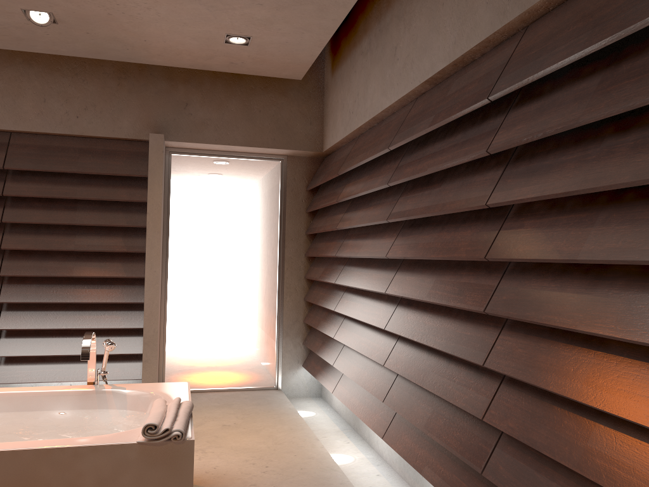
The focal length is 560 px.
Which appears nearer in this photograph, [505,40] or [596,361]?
[596,361]

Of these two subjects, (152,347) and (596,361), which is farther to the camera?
(152,347)

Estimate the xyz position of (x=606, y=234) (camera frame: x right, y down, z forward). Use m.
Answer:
(0.74, -0.02, 1.48)

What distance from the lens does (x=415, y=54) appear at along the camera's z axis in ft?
9.31

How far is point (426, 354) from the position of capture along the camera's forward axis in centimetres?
259

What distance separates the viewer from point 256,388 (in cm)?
475

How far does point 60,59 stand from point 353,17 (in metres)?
2.17

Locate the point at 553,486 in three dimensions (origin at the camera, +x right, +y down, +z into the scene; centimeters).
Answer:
(68, 72, 167)

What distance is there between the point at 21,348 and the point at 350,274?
94.9 inches

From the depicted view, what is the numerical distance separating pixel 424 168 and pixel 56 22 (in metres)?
2.42

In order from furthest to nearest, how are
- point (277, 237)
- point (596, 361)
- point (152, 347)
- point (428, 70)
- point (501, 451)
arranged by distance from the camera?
point (277, 237)
point (152, 347)
point (428, 70)
point (501, 451)
point (596, 361)

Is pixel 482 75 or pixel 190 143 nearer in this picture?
pixel 482 75

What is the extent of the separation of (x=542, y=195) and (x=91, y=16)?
9.23 feet

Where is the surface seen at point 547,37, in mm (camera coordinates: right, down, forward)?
(721, -668, 1819)

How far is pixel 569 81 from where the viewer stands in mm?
1723

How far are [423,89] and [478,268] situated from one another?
1109mm

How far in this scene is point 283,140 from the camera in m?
4.56

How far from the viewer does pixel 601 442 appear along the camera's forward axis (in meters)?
1.49

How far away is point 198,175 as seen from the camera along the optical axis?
4.66m

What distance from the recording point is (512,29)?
2091 millimetres

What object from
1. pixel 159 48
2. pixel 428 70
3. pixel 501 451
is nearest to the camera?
pixel 501 451

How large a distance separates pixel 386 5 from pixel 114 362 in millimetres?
3119

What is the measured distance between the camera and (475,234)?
2.16 metres
